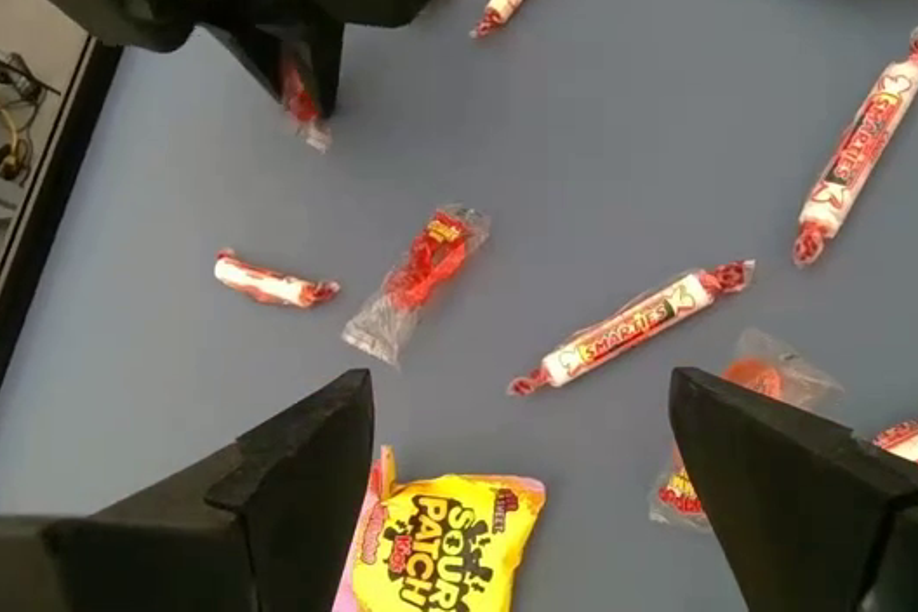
the yellow packet depth from viewpoint = 7.7 in
gripper tip distance to the wrapper at pixel (x=659, y=308) = 4.1 in
the yellow packet left/right from fingers = 0.8 in to the left
